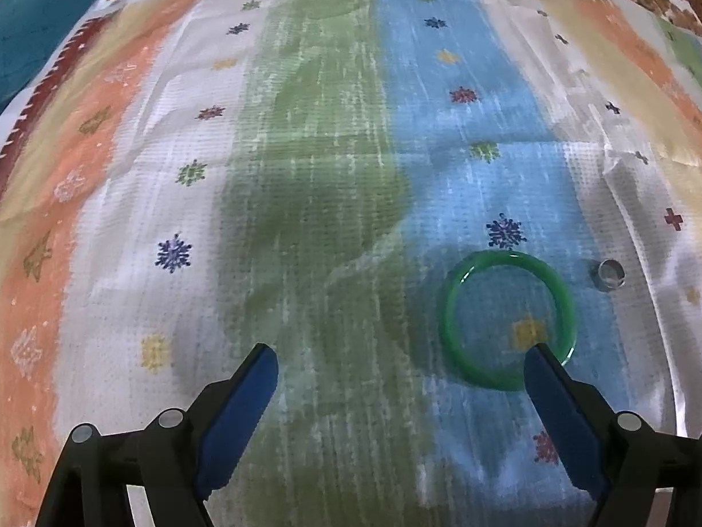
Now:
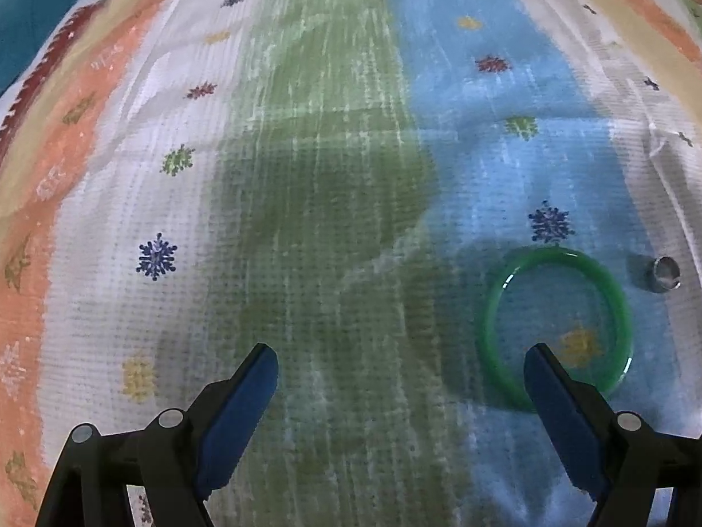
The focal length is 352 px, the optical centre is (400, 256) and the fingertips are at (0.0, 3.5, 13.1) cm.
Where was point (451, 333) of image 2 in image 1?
[418, 319]
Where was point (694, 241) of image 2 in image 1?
[642, 247]
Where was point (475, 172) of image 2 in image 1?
[442, 189]
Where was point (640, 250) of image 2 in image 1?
[586, 254]
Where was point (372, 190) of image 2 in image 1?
[356, 203]
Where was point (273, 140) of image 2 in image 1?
[274, 159]
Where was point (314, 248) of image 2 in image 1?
[307, 249]
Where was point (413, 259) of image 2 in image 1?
[388, 259]
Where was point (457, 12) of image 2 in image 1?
[437, 46]
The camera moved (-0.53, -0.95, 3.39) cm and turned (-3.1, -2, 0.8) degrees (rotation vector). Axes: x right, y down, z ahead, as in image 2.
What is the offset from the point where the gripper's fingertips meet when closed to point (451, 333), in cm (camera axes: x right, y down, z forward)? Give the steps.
Same point in image 1: (418, 319)
Lens distortion: small
Without the rotation = (418, 319) rotated by (3.1, 2, -0.8) degrees = (431, 299)
Shift in y = 299 - 333 = -34 px
Pixels from centre = 299 - 256 = 43 px
Depth = (focal length * move down - pixels from centre * move ahead) / shift = (352 * (-0.95) - 43 * 3.39) / (-34) = (-334.4 - 145.77) / (-34) = -480.17 / (-34) = 14.1 cm
Right of the camera = (x - centre x) * depth / focal length = (451 - 400) * 14.1 / 352 = 2.0 cm
Down from the camera = (y - centre y) * depth / focal length = (333 - 256) * 14.1 / 352 = 3.1 cm
Offset = (right, down, depth) - fingertips = (2.0, 3.1, 14.1) - (0.0, 3.5, 13.1) = (2.0, -0.4, 1.0) cm
Between the fingers? maybe
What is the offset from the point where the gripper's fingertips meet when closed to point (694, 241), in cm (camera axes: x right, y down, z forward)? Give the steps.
Same point in image 1: (642, 247)
Lens distortion: too large to triangulate
Depth ~ 15.3 cm
Right of the camera ~ 17.3 cm
Down from the camera ~ -0.9 cm
Offset = (right, down, depth) - fingertips = (17.3, -0.9, 15.3) - (0.0, 3.5, 13.1) = (17.3, -4.4, 2.2) cm
Between the fingers? no
